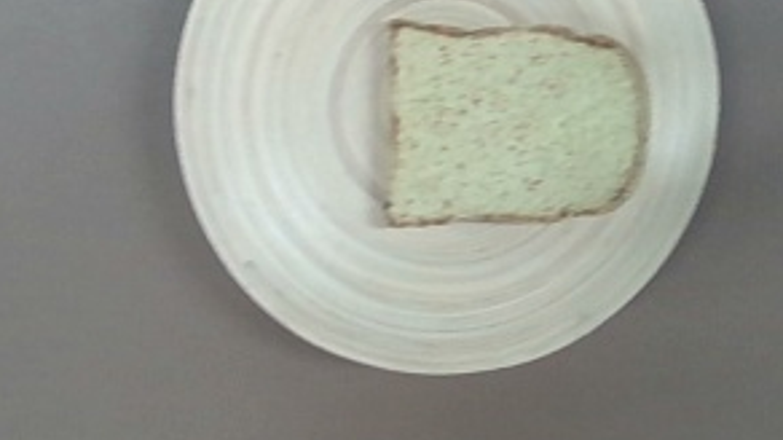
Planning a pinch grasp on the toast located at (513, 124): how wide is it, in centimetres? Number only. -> 14.7
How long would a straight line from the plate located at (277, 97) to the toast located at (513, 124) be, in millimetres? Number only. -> 136
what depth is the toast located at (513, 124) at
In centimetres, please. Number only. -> 59.7
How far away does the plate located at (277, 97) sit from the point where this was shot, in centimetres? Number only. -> 59.8
